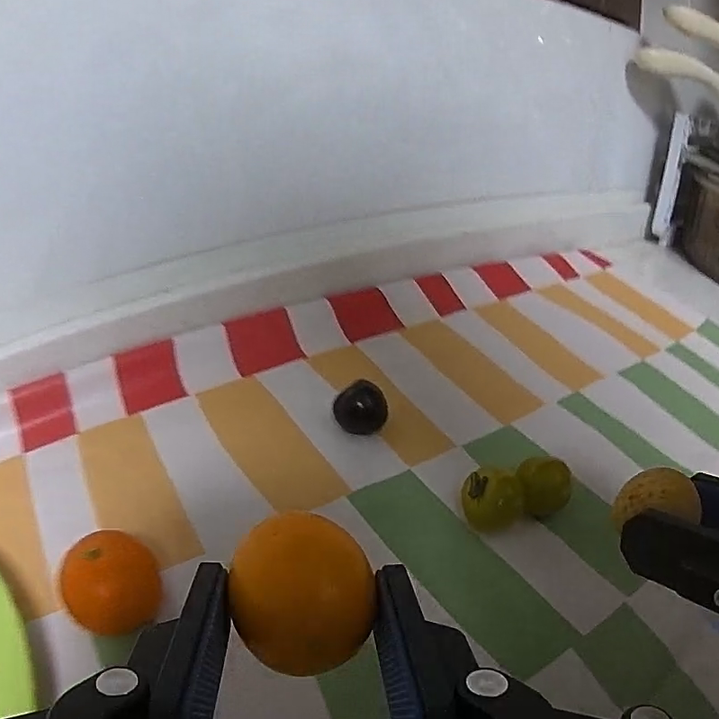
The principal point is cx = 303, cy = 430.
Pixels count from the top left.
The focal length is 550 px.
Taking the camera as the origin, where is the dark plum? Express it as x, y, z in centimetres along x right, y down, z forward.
(3.0, -1.6, 27.4)
